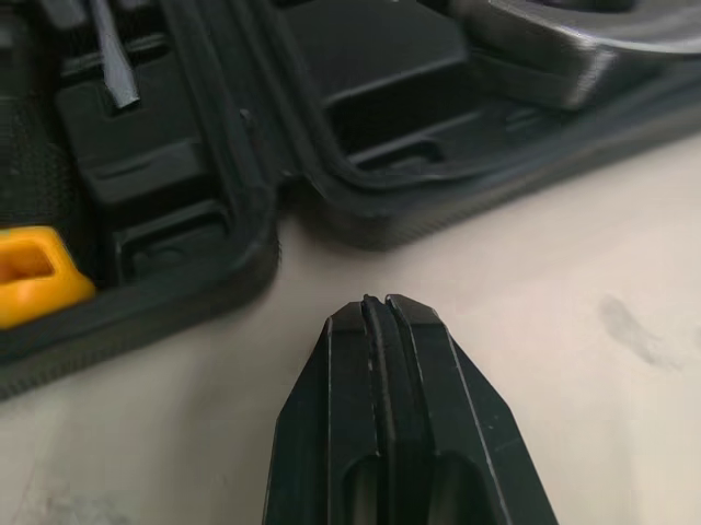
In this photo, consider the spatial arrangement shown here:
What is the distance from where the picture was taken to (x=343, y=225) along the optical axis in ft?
0.300

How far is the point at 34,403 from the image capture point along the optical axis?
9.1 cm

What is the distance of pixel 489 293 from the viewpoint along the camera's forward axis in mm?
100

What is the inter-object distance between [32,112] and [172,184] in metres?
0.038

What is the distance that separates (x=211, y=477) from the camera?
8.5cm

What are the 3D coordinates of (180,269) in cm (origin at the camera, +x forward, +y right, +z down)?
(7.9, -3.1, 0.1)

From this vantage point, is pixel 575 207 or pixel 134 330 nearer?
pixel 134 330

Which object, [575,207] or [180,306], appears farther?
[575,207]

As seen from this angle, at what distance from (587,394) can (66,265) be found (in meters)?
0.111

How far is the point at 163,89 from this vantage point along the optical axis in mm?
101

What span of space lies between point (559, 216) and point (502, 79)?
36mm

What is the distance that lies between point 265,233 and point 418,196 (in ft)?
0.102

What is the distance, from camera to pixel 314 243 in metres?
0.103

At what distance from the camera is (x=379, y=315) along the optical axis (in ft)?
0.271

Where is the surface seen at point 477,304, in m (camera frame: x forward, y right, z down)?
(0.099, 0.029, 0.009)

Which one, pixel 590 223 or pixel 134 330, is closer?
pixel 134 330

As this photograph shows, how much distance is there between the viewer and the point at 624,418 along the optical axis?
90 millimetres

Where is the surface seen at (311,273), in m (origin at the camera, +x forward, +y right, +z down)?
(0.100, -0.009, 0.002)

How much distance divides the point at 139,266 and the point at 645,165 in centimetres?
12.7

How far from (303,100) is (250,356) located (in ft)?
0.184

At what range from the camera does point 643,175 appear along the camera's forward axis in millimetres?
107
